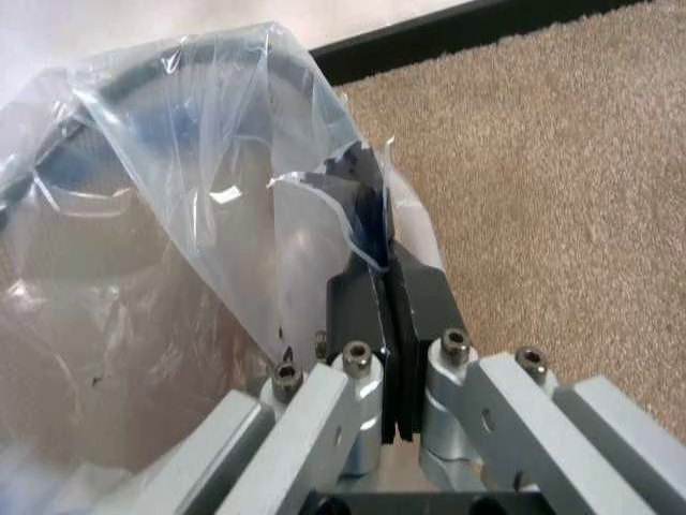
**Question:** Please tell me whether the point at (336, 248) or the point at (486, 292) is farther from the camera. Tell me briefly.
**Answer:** Looks like the point at (486, 292).

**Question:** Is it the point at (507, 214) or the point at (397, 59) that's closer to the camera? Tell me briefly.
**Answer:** That would be the point at (507, 214).

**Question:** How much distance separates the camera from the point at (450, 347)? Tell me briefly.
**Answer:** Around 0.090 m.

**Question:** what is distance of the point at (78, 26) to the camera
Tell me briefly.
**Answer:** Depth: 0.461 m.

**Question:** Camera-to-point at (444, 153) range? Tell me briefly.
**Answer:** About 0.422 m.

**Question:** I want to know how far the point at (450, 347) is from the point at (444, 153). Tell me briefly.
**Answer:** The distance is about 0.364 m.

